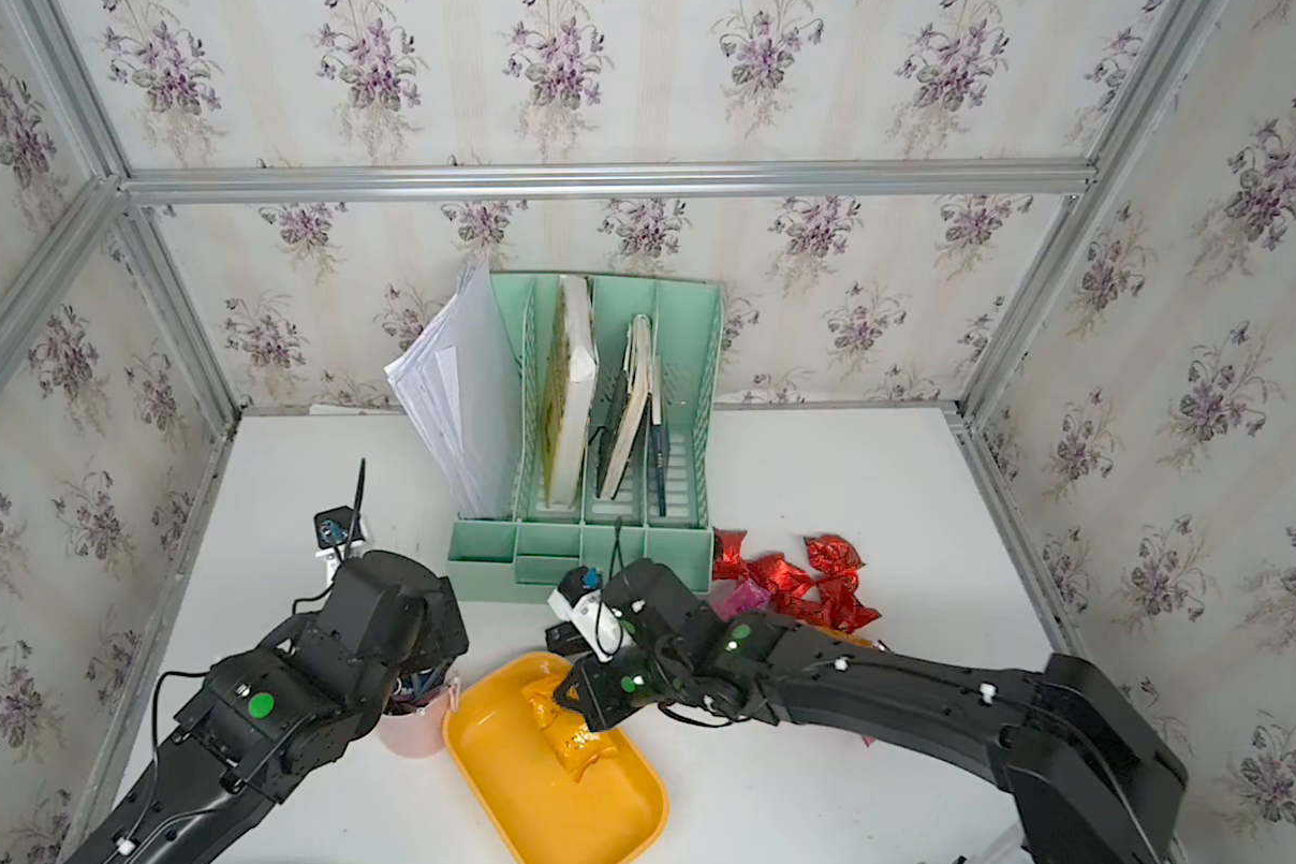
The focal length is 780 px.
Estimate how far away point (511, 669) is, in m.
0.880
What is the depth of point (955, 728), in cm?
48.4
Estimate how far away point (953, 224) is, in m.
1.057
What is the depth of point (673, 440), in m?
1.193
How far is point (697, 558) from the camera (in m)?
1.005
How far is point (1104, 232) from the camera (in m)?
0.998
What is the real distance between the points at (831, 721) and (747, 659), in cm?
7.6
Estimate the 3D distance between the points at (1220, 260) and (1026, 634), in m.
0.475
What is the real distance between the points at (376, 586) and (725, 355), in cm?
84.2
